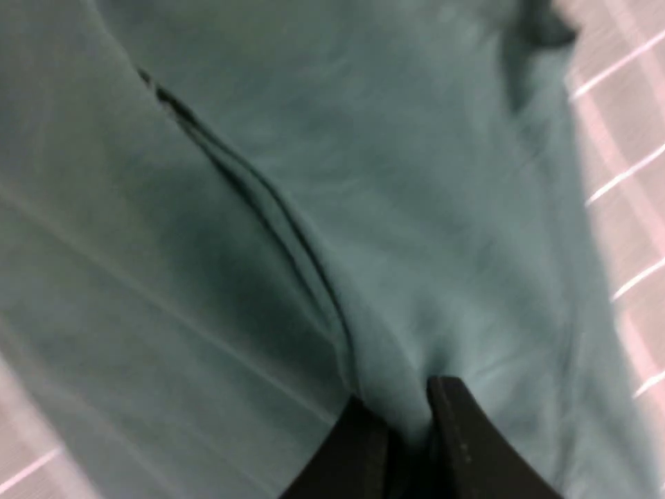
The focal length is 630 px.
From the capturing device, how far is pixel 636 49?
0.33 metres

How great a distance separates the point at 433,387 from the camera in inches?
4.21

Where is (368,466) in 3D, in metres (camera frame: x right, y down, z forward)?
(0.005, 0.029, 0.083)

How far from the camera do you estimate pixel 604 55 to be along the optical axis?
32.0cm

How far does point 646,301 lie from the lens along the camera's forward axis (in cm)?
31.4

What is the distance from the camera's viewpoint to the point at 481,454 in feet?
0.28

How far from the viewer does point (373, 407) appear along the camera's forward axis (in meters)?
0.10

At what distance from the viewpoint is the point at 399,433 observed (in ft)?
0.32

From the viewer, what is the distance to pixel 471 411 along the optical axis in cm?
9.7

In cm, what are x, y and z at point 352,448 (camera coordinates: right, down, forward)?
(0.3, 2.8, 8.7)

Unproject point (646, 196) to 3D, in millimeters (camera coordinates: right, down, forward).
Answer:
(165, -28, 318)

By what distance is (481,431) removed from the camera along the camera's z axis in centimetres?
9.1
